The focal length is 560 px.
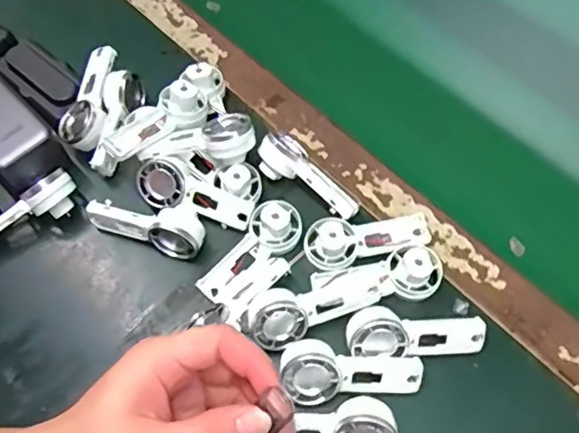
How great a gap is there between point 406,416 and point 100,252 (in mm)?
255

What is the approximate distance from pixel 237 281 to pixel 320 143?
14.5 centimetres

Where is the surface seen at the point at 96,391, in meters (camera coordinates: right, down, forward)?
(-0.100, 0.090, 0.287)

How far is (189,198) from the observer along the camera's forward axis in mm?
435

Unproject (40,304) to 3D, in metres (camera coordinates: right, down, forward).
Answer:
(-0.186, 0.065, 0.412)

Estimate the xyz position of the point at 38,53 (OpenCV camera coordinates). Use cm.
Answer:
(-23.0, -14.9, 50.3)

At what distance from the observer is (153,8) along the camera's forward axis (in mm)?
554

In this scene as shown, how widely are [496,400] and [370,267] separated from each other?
0.400 ft

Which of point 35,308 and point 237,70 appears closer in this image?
point 35,308

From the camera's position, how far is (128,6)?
0.570 meters

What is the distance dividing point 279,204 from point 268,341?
10.6 cm

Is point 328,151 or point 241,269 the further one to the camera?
point 328,151

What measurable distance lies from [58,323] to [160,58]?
254 millimetres

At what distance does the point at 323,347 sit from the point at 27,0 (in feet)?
1.558

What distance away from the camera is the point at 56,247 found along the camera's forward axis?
44.0 cm

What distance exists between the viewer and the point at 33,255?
17.22 inches

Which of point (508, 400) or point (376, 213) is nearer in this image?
point (508, 400)

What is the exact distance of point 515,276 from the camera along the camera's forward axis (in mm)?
429

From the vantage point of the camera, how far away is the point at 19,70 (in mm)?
496

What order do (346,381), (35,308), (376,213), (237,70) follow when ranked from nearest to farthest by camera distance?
(346,381)
(35,308)
(376,213)
(237,70)

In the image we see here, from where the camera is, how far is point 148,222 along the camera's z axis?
0.419 metres

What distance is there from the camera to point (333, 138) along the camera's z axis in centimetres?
48.4

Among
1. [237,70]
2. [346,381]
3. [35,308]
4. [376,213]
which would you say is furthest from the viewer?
[237,70]
